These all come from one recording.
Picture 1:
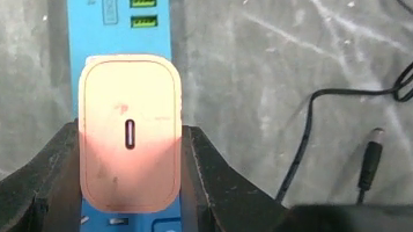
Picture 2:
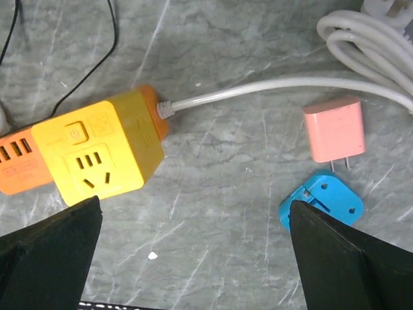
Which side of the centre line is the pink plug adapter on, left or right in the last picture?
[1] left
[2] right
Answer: [2]
